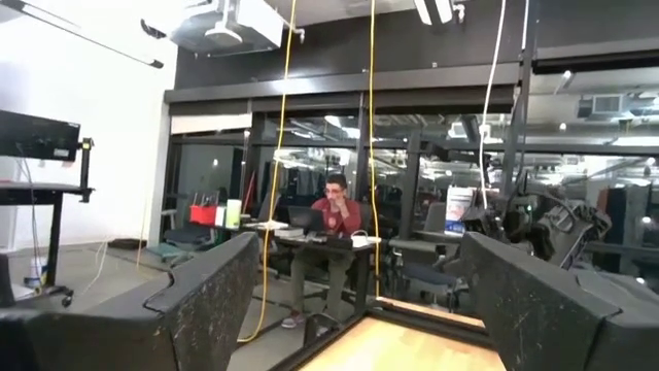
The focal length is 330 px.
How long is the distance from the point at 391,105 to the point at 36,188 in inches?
125.39

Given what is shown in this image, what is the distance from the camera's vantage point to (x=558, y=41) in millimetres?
3030

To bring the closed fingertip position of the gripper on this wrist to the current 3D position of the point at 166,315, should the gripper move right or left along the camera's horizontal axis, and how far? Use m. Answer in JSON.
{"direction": "left", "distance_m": 0.040}

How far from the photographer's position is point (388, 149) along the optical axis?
367.7 centimetres

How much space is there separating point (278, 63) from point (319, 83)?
731 millimetres

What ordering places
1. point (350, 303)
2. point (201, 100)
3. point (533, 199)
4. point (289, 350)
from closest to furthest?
point (533, 199), point (289, 350), point (350, 303), point (201, 100)

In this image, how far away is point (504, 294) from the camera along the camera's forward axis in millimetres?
86

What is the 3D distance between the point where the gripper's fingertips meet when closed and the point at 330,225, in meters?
2.66

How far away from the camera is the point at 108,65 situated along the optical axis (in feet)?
14.08

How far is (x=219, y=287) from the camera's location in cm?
7.7

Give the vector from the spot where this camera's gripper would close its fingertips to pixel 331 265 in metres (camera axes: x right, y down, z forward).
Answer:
(-0.023, 0.580, 2.506)

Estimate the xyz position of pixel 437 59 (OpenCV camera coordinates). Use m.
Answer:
(1.079, -1.339, 3.432)

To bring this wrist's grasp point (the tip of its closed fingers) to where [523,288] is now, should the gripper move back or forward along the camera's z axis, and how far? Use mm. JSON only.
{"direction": "back", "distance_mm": 31}

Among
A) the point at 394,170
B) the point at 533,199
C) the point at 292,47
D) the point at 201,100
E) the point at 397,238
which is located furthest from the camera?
the point at 201,100

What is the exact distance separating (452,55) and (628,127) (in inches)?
67.08

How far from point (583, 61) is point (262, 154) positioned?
3.69 metres

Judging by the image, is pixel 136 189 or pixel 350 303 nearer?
pixel 350 303

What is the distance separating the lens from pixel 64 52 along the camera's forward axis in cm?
381.6

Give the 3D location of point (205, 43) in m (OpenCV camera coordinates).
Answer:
(-1.495, -1.703, 3.892)

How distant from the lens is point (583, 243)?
0.69 m

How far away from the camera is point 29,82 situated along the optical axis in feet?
11.70

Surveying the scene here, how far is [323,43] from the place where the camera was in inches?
157.31

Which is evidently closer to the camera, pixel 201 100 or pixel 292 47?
pixel 292 47

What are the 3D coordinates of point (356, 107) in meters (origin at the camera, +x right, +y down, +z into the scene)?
(0.274, -0.922, 3.792)

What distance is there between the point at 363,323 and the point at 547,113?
3358 millimetres

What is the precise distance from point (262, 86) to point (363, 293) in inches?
121.67

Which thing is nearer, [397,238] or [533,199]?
[533,199]
